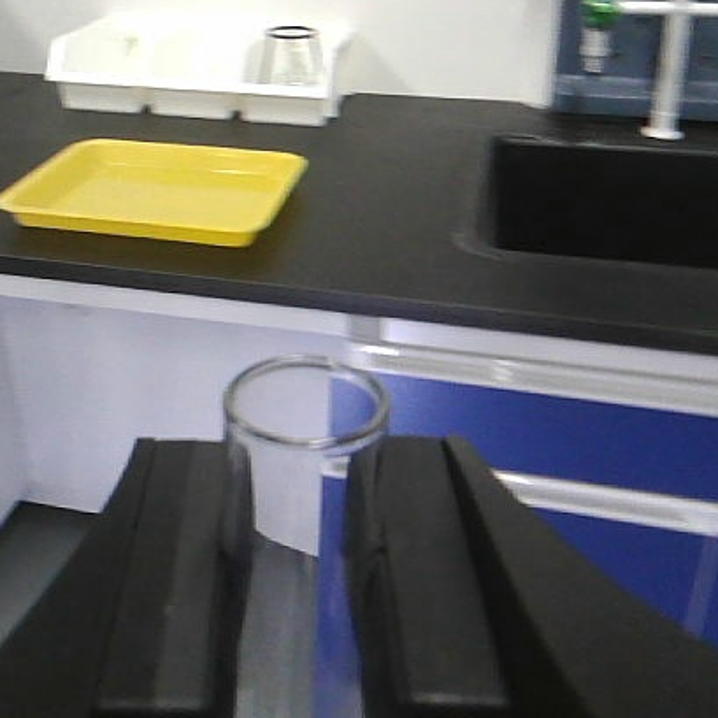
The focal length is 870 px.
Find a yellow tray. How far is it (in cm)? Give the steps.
Location: (148, 190)
Edge pixels: (20, 180), (284, 201)
Span in pixels = √((284 - 20)² + (201 - 180)²) = 265 px
True span ≈ 33.7 cm
Depth = focal length · true span / span in pixels = 870 · 33.7 / 265 = 110.6 cm
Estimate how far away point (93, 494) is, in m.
1.606
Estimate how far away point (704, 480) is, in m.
0.901
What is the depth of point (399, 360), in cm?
93.0
